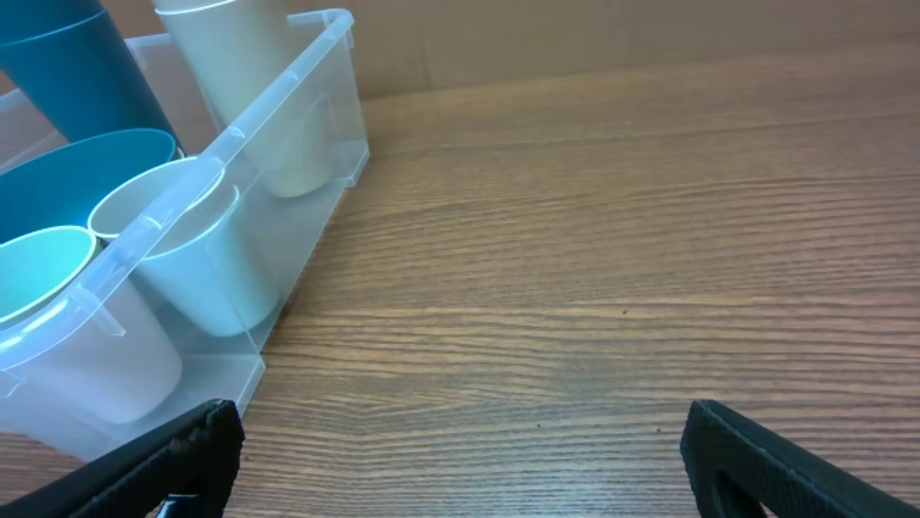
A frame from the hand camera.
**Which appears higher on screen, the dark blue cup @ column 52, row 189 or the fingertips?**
the dark blue cup @ column 52, row 189

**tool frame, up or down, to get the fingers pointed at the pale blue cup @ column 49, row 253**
down

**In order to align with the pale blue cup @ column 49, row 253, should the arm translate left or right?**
left

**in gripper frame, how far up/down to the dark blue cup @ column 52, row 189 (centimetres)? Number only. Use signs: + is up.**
-3.5

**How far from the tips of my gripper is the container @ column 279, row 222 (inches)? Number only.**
10.6

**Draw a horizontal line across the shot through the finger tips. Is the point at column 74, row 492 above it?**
no

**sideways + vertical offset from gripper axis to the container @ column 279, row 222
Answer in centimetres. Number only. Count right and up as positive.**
-12.5, -4.2

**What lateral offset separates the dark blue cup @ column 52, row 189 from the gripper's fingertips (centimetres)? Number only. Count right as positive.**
-33.2

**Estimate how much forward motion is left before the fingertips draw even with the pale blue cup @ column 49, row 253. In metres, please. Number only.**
0.157

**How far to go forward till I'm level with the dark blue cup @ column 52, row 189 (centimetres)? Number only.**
29.2

